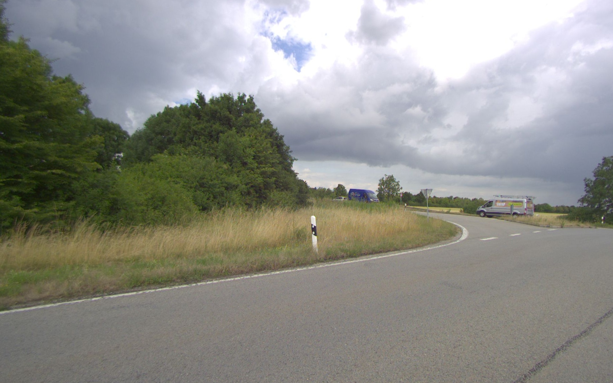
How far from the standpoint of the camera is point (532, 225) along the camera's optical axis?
19.8m

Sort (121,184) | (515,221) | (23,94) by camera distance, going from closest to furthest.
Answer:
(23,94), (121,184), (515,221)

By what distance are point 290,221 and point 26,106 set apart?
8.62m

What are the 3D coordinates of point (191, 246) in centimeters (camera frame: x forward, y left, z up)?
(845, 292, -136)

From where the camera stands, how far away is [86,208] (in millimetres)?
11284

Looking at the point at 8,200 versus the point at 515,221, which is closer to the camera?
the point at 8,200

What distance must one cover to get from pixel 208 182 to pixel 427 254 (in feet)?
44.6

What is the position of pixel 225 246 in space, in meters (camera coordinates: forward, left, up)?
(8.63, 2.10, -1.37)

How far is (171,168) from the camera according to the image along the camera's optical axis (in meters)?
18.9

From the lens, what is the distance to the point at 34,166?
447 inches

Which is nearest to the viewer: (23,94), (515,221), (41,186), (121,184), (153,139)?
(23,94)

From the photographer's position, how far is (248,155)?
23.9m

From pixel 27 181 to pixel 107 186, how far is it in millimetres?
2112

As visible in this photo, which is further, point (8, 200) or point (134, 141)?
point (134, 141)

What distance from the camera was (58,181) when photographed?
1109 centimetres

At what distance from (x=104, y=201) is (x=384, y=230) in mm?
10915

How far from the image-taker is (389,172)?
6638 cm

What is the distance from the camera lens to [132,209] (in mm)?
11382

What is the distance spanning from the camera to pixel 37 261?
21.0ft

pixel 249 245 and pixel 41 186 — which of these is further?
pixel 41 186

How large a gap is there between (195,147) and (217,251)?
57.6 ft

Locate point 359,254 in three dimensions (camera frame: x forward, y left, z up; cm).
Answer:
(876, -140, -161)

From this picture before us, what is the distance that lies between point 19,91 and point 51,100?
81 cm
